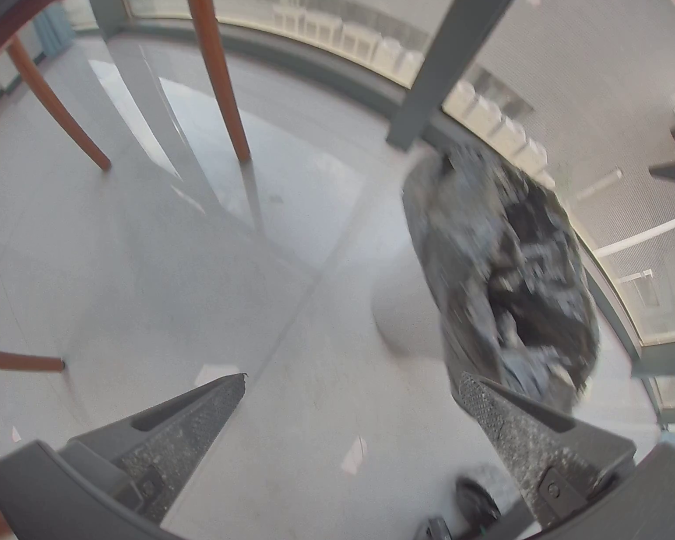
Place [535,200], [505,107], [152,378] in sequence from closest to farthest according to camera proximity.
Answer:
[535,200] → [152,378] → [505,107]

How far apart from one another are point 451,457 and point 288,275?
44.9 cm

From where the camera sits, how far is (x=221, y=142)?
0.381m

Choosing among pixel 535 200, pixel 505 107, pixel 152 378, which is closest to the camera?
pixel 535 200

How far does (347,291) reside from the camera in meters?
0.362

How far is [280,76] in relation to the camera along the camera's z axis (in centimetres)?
45.1

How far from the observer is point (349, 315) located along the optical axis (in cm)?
35.3

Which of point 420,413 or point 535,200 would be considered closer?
point 535,200

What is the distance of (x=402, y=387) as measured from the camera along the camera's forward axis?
0.342 metres

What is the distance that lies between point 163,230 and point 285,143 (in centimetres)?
27.5

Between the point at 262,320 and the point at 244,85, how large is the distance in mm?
531

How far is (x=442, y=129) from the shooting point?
0.434 m

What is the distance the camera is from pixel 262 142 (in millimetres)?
396

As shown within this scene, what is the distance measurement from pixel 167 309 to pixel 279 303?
17.9 centimetres

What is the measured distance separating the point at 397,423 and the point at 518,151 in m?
0.654

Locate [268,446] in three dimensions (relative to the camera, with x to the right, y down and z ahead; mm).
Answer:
(-104, 263, 280)

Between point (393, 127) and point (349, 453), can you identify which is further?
point (393, 127)

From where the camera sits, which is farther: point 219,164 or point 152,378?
point 219,164

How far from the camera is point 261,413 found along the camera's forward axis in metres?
0.293

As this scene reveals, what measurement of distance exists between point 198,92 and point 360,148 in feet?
1.368

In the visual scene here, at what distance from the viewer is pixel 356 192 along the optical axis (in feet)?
1.339

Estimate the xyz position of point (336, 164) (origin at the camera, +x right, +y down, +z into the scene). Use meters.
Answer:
(-0.002, -0.203, 0.414)

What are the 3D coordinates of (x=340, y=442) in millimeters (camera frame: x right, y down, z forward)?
(4, 267, 301)
